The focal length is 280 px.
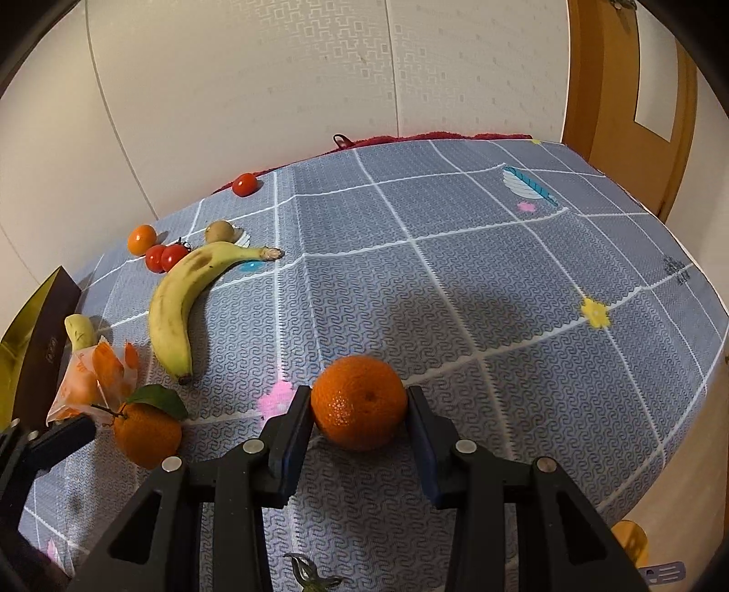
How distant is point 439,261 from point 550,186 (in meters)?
0.217

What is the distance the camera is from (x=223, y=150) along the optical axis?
304mm

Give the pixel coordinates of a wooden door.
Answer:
[638, 114]

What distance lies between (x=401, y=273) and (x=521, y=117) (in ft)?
1.454

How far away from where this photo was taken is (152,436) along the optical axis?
10.4 cm

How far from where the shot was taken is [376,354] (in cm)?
15.1

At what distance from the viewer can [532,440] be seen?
0.109 m

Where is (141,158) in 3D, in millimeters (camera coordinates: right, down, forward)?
(-311, -229, 261)

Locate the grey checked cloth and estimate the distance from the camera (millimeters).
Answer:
(501, 283), 170 millimeters

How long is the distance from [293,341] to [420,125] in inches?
14.84

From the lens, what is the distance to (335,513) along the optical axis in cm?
10.3

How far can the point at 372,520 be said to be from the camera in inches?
3.92

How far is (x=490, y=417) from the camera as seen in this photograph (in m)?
0.121

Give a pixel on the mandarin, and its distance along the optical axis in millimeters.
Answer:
(146, 433), 102 millimeters

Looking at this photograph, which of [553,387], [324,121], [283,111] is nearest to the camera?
[553,387]

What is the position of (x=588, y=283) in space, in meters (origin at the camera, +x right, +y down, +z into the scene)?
(0.178, -0.027, 0.161)

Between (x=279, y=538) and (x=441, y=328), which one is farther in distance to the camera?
(x=441, y=328)

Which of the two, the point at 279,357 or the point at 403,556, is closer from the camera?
the point at 403,556

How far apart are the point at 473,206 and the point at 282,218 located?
7.05 inches

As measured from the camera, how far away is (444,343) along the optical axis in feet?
0.490
